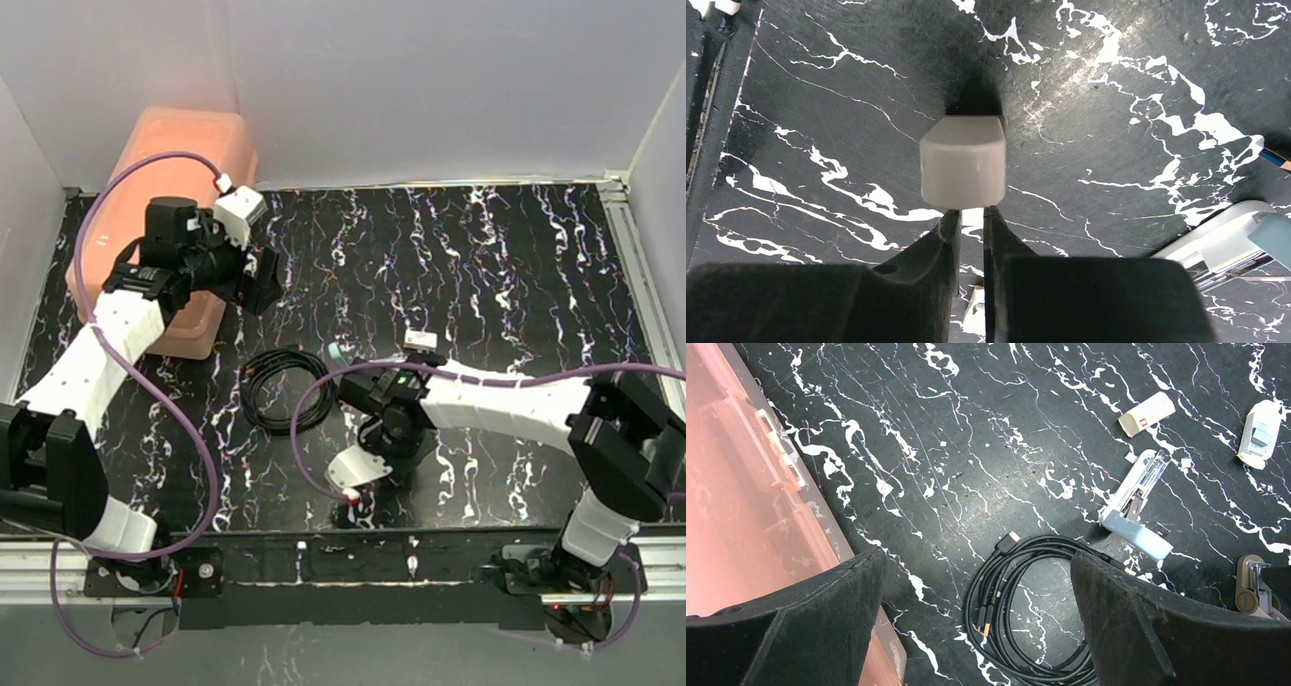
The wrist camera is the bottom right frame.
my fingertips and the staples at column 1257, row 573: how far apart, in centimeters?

35.2

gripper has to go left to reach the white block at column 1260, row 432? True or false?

False

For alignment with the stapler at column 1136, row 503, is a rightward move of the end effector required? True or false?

True

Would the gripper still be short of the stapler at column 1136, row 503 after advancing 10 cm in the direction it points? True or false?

True

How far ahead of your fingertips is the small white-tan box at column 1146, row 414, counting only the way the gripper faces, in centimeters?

22.3

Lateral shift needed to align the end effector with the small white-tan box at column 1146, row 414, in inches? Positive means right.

+7.2

